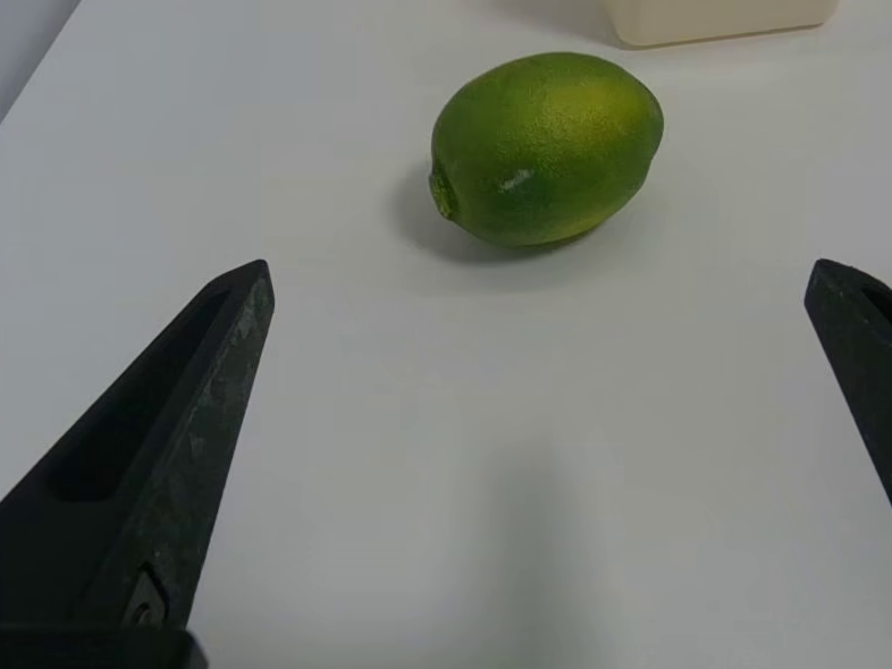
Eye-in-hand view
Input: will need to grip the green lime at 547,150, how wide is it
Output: 8.3 centimeters
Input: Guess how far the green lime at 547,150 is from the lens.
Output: 25.2 centimeters
